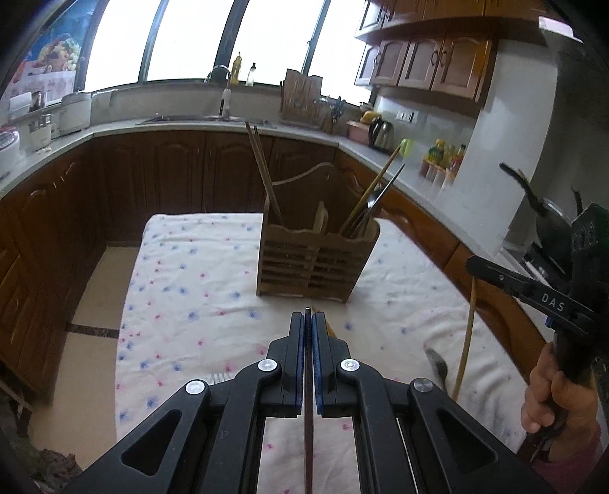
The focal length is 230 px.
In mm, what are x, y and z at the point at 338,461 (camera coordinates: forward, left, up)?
(170, -32, -201)

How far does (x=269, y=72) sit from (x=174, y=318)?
5.422 ft

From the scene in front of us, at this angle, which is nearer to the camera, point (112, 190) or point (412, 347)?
point (412, 347)

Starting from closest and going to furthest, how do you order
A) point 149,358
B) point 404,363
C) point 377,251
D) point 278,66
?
point 149,358
point 404,363
point 377,251
point 278,66

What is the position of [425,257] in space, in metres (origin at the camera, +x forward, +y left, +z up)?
(0.530, -0.282, -0.009)

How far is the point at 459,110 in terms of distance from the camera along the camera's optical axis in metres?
1.02

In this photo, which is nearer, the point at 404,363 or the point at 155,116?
the point at 404,363

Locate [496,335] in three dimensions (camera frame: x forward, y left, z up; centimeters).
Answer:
(45.0, -48.0, -20.5)

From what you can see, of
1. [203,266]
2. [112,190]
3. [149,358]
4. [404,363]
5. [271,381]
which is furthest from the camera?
[112,190]

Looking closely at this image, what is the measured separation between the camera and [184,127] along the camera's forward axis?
0.93m

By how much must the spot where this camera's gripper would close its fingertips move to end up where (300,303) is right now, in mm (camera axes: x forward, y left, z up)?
(212, 7, -35)

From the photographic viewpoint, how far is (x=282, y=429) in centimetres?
19.2

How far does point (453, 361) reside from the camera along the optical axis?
0.29m

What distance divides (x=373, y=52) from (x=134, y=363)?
216.8cm

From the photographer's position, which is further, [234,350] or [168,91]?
[168,91]

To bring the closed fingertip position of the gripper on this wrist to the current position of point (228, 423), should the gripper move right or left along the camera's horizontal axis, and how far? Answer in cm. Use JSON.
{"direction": "left", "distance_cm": 1.9}

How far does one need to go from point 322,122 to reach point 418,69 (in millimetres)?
751

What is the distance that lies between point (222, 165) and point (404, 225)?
2.821 ft

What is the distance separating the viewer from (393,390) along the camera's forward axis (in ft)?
0.21

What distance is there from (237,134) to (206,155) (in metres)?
0.18

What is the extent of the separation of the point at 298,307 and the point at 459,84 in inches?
49.96

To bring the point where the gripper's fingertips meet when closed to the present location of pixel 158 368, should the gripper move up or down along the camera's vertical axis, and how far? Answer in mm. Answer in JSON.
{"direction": "down", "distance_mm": 90}

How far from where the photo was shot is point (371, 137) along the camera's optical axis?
4.770 feet

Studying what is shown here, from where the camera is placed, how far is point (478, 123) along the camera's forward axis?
2.639 ft

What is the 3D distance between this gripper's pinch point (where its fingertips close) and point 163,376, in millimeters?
195

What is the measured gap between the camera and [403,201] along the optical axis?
2.916 ft

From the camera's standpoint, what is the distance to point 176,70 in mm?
1133
